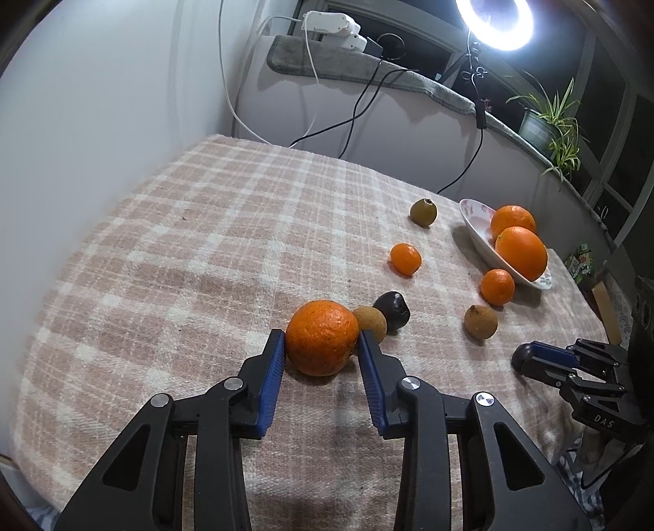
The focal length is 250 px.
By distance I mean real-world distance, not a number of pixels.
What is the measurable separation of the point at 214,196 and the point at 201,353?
0.517 feet

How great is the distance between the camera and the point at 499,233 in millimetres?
283

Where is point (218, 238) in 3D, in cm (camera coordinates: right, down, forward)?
(-7.8, -2.4, 17.7)

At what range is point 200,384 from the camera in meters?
0.103

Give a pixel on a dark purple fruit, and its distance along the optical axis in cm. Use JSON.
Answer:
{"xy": [393, 309], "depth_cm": 15.2}

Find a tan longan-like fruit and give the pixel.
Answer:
(373,323)

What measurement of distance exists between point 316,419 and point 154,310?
0.354ft

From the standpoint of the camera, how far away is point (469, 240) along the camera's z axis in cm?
29.7

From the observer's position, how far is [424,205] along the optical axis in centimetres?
26.7

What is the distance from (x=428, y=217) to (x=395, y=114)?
29.9 centimetres

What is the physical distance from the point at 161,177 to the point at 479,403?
1.019ft

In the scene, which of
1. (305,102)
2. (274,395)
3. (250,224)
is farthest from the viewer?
(305,102)

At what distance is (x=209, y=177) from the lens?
23.9 cm

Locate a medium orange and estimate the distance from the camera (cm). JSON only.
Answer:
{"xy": [322, 337], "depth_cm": 10.6}

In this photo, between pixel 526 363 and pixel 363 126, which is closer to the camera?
pixel 526 363

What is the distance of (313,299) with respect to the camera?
160mm

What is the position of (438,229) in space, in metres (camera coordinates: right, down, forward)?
(0.146, -0.053, 0.289)

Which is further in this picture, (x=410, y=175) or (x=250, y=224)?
(x=410, y=175)

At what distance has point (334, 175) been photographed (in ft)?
1.017

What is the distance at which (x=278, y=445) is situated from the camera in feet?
0.307
